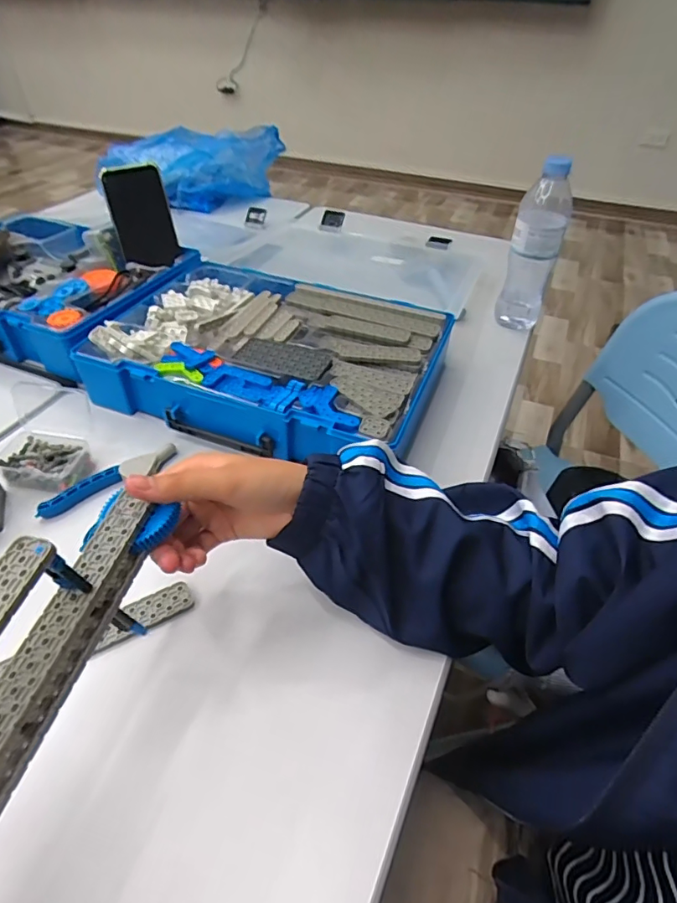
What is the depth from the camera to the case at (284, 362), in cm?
59.0
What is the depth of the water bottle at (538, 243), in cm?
67.2
